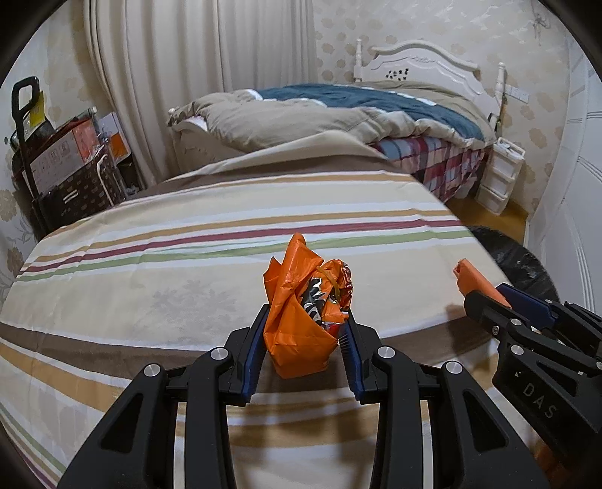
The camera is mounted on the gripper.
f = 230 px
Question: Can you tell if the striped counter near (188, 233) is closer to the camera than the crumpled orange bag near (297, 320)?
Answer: No.

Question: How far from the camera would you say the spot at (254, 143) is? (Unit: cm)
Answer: 44.8 centimetres.

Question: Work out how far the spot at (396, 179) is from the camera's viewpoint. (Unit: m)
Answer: 0.307 metres.

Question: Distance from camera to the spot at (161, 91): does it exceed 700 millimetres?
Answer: Yes.

